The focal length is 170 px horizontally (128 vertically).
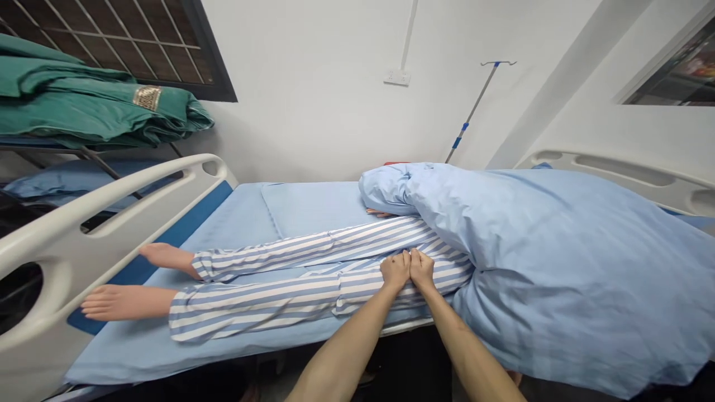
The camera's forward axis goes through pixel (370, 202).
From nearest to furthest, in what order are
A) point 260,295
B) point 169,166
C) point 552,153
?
point 260,295 < point 169,166 < point 552,153

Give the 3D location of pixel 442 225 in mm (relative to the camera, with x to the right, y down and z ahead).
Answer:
(199, 85, 482)

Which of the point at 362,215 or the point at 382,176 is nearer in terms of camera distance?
the point at 382,176

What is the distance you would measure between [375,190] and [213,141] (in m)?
1.396

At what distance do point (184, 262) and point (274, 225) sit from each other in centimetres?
28.2

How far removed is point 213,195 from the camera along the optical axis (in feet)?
2.510

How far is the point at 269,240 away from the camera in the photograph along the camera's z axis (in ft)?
2.070

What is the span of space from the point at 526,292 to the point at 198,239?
3.049ft

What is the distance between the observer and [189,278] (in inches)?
19.61

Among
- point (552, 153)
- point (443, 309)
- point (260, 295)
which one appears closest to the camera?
point (443, 309)

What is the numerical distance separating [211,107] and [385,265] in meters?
1.729

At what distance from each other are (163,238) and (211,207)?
25.5 cm

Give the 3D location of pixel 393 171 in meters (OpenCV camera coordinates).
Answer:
(0.097, -0.174, 0.752)

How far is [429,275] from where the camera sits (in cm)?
41.1

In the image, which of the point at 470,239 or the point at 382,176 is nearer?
the point at 470,239

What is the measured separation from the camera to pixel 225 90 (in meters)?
0.966

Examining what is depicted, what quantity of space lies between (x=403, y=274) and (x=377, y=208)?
17.15 inches

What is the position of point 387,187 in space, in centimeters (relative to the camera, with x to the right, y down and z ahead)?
(6.5, -7.6, 68.1)

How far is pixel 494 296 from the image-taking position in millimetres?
361

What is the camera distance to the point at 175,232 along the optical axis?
567 mm

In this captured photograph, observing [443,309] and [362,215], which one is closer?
[443,309]

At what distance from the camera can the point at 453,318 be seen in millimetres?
342

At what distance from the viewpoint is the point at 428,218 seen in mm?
544
